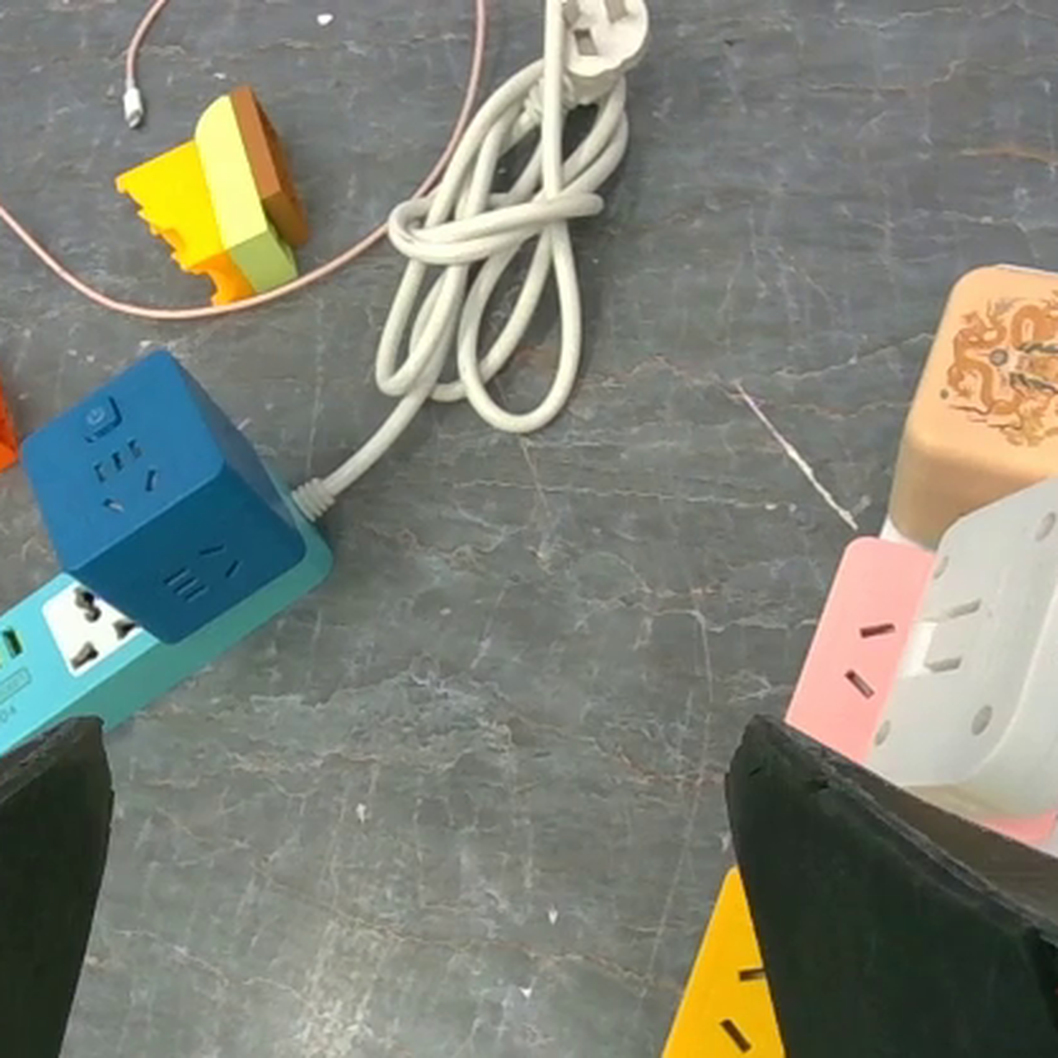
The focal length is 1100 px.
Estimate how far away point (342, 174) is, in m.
0.469
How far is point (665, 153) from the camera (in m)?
0.425
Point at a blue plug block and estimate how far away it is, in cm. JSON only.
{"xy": [176, 535], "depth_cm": 33.1}
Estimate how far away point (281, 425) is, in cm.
43.4
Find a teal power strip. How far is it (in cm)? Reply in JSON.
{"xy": [57, 662], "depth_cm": 38.9}
